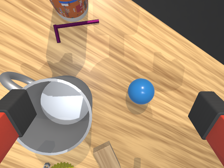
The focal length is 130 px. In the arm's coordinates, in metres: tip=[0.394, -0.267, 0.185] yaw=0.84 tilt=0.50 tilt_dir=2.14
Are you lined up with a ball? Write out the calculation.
Ball: at (141, 91)
Where the gripper would land: (100, 83)
Offset right in the image ~ 0.058 m
Offset up in the image ~ -0.010 m
Image right, in the arm's axes = (cos(yaw), sin(yaw)) = (cos(0.84), sin(0.84)) = (0.667, 0.745)
Image up, in the arm's axes = (-sin(yaw), cos(yaw)) = (-0.745, 0.667)
Move = offset right * image right + offset up * image up = 0.058 * (0.667, 0.745) + (-0.010) * (-0.745, 0.667) = (0.046, 0.037) m
Goal = tip + move = (0.394, -0.267) + (0.046, 0.037) = (0.440, -0.230) m
Distance to move = sqrt(0.046**2 + 0.037**2) = 0.059 m
Lined up (within 0.02 m)? 0.059 >= 0.02, so no
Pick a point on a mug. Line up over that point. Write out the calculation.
Mug: at (55, 112)
Where the gripper would land: (100, 83)
Offset right in the image ~ -0.075 m
Offset up in the image ~ -0.048 m
Image right, in the arm's axes = (cos(yaw), sin(yaw)) = (cos(0.84), sin(0.84)) = (0.667, 0.745)
Image up, in the arm's axes = (-sin(yaw), cos(yaw)) = (-0.745, 0.667)
Move = offset right * image right + offset up * image up = -0.075 * (0.667, 0.745) + (-0.048) * (-0.745, 0.667) = (-0.014, -0.088) m
Goal = tip + move = (0.394, -0.267) + (-0.014, -0.088) = (0.380, -0.355) m
Distance to move = sqrt((-0.014)**2 + (-0.088)**2) = 0.089 m
Already lined up (within 0.02 m)? 0.089 >= 0.02, so no
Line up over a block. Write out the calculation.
Block: at (106, 156)
Where the gripper would land: (100, 83)
Offset right in the image ~ 0.009 m
Offset up in the image ~ -0.125 m
Image right, in the arm's axes = (cos(yaw), sin(yaw)) = (cos(0.84), sin(0.84)) = (0.667, 0.745)
Image up, in the arm's axes = (-sin(yaw), cos(yaw)) = (-0.745, 0.667)
Move = offset right * image right + offset up * image up = 0.009 * (0.667, 0.745) + (-0.125) * (-0.745, 0.667) = (0.099, -0.077) m
Goal = tip + move = (0.394, -0.267) + (0.099, -0.077) = (0.493, -0.344) m
Distance to move = sqrt(0.099**2 + (-0.077)**2) = 0.125 m
Already lined up (within 0.02 m)? 0.125 >= 0.02, so no
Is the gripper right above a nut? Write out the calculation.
Nut: at (47, 164)
Where the gripper would land: (100, 83)
Offset right in the image ~ -0.090 m
Offset up in the image ~ -0.139 m
Image right, in the arm's axes = (cos(yaw), sin(yaw)) = (cos(0.84), sin(0.84)) = (0.667, 0.745)
Image up, in the arm's axes = (-sin(yaw), cos(yaw)) = (-0.745, 0.667)
Move = offset right * image right + offset up * image up = -0.090 * (0.667, 0.745) + (-0.139) * (-0.745, 0.667) = (0.044, -0.160) m
Goal = tip + move = (0.394, -0.267) + (0.044, -0.160) = (0.438, -0.427) m
Distance to move = sqrt(0.044**2 + (-0.160)**2) = 0.166 m
Lined up (within 0.02 m)? 0.166 >= 0.02, so no
